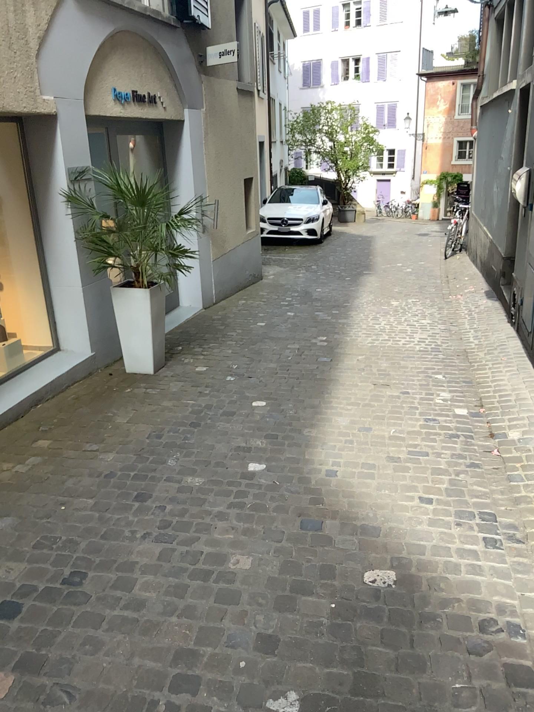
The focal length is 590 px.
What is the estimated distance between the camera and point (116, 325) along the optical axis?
4578mm

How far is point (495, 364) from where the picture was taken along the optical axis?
466cm

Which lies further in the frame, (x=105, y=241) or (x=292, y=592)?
(x=105, y=241)

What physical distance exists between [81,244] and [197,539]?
109 inches

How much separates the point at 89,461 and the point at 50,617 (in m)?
1.20

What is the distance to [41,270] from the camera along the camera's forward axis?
15.0 feet

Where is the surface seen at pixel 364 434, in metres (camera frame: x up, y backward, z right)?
(-0.51, -3.56, 0.59)

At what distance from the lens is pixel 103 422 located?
373cm

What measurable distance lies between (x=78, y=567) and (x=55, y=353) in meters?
2.60

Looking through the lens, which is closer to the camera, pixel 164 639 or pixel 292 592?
pixel 164 639

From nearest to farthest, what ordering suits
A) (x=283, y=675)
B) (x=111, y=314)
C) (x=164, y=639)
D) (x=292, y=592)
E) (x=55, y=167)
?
1. (x=283, y=675)
2. (x=164, y=639)
3. (x=292, y=592)
4. (x=55, y=167)
5. (x=111, y=314)

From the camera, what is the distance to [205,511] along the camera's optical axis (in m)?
2.75

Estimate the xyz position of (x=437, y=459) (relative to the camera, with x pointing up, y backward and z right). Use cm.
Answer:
(-60, -323, 93)

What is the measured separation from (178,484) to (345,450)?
3.16ft

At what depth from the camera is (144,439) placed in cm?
350

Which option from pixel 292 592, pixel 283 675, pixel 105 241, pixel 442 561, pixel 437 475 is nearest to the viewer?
pixel 283 675

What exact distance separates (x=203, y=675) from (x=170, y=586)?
0.45 meters

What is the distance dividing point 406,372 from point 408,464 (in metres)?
1.50

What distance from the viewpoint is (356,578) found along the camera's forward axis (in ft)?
7.52

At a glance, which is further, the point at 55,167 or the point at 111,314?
the point at 111,314

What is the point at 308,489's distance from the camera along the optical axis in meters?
2.94

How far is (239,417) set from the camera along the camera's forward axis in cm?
382

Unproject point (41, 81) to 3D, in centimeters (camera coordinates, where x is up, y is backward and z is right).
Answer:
(178, -394, -149)
